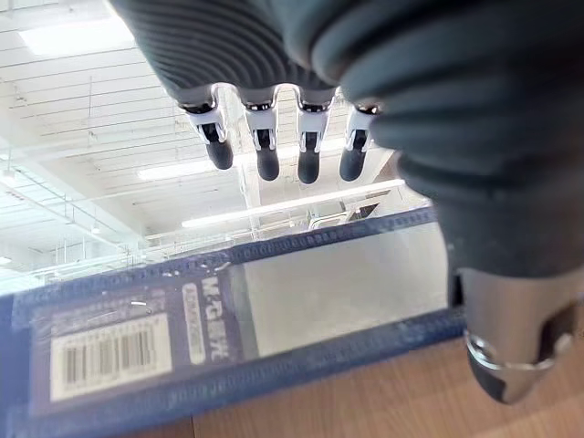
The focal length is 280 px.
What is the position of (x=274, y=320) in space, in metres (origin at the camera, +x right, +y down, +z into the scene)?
(-0.008, 0.029, 0.087)

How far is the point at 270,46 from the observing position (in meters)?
0.066

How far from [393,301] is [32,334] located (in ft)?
0.342

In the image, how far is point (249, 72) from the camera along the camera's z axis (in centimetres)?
7.3

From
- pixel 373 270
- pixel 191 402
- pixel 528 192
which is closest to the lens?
pixel 528 192

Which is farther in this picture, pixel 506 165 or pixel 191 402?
pixel 191 402

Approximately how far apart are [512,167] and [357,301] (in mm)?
58

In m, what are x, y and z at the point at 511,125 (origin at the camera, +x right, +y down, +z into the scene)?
(0.031, -0.015, 0.041)

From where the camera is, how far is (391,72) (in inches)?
1.99

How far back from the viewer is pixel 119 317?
83 mm

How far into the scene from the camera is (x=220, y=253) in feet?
0.316

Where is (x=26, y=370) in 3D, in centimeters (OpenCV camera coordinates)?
(-7.1, 3.7, 7.0)

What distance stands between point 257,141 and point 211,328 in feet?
0.346

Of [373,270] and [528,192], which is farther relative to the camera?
[373,270]

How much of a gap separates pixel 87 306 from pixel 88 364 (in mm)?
18

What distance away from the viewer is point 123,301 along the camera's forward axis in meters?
0.086

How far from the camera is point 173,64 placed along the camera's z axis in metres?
0.072

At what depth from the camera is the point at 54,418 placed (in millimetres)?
66

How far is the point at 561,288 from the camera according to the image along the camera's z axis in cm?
5.2

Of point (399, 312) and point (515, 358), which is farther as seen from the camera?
point (399, 312)

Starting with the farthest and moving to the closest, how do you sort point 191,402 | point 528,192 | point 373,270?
point 373,270 → point 191,402 → point 528,192

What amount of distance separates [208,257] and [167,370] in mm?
35

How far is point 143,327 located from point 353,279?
66mm
